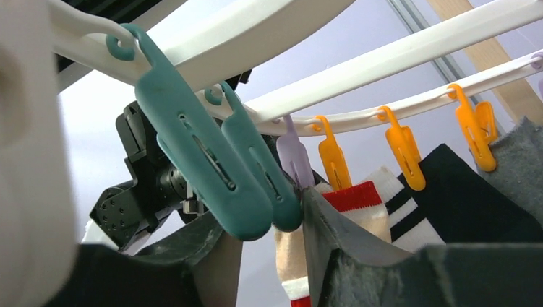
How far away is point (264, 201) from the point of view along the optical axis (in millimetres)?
103

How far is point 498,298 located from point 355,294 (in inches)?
0.94

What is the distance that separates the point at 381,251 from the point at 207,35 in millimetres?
103

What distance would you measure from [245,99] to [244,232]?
662 mm

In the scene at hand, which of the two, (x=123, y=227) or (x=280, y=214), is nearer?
(x=280, y=214)

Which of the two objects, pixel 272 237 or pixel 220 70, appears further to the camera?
pixel 272 237

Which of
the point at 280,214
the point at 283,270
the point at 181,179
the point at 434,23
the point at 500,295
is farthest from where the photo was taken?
the point at 434,23

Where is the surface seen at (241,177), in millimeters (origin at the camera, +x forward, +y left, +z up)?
(103, 10, -8)

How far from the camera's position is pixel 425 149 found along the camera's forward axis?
699 mm

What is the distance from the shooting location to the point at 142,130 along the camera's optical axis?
0.32 meters

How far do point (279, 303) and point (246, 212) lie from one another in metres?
0.71

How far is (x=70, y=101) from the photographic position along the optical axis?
0.79 meters

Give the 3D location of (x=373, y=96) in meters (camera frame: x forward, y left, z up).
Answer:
(0.713, -0.233, 0.131)

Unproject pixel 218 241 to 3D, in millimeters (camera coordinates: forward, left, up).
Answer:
(83, 14, -23)

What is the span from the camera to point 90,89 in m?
0.78

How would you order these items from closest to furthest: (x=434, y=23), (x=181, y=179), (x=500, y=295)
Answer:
(x=500, y=295), (x=181, y=179), (x=434, y=23)

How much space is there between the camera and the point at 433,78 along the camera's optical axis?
70.0 centimetres

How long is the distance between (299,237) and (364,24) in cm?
66.1

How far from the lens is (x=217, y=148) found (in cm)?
10.3

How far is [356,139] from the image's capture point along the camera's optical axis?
71.9 centimetres

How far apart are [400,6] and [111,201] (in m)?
0.71

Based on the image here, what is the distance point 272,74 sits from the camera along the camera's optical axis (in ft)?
2.42

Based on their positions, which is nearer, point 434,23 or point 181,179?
point 181,179
